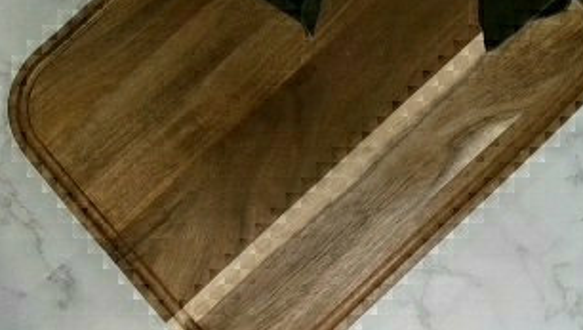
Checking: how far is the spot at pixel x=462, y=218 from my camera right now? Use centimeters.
Approx. 42.8 cm.
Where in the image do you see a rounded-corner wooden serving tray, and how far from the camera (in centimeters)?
x=256, y=166, 43.3 cm
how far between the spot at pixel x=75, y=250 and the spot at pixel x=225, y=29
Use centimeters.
Approx. 20.3 cm.
